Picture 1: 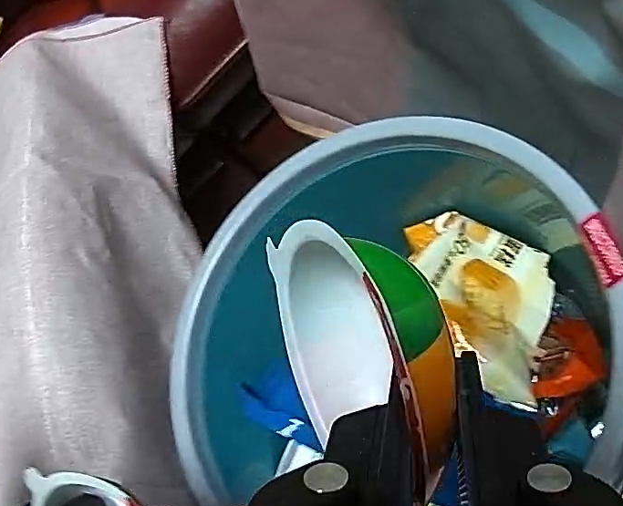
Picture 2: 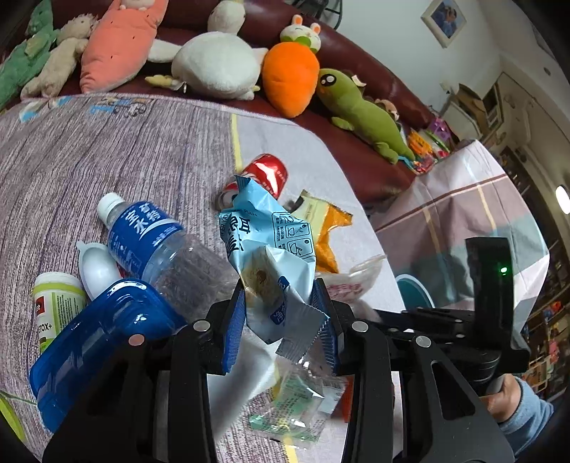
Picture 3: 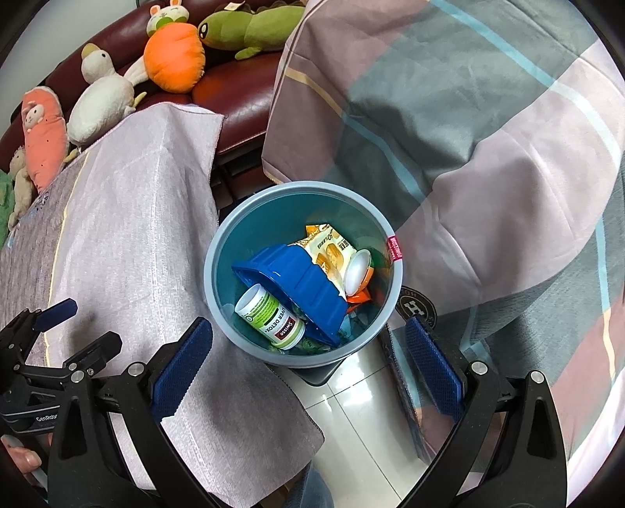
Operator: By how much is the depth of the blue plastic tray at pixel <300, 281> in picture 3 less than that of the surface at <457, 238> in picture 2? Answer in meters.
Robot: 0.196 m
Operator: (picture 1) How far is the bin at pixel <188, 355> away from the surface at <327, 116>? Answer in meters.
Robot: 0.211 m
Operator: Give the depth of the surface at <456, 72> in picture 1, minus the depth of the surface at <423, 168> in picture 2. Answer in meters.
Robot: -0.856 m
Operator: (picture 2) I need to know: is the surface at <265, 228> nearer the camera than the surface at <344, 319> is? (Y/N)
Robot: N
